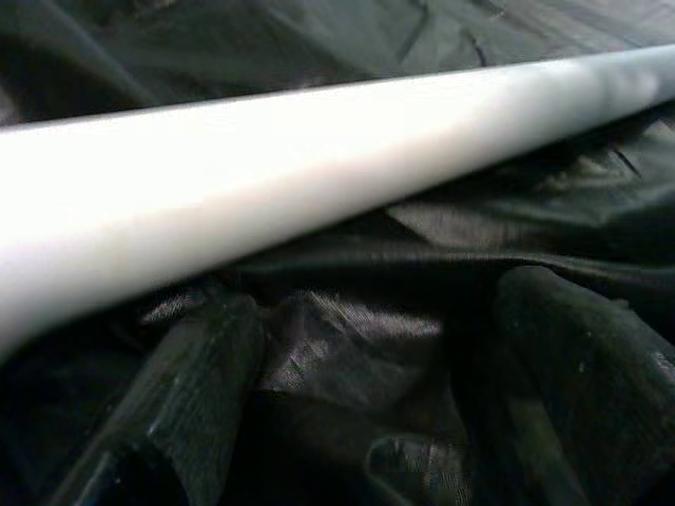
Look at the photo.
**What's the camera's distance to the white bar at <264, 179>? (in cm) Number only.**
9.2

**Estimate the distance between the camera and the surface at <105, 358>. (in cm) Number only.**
8.9

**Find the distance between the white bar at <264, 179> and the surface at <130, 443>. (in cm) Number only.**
5.5

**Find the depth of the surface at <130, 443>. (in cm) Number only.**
5.5

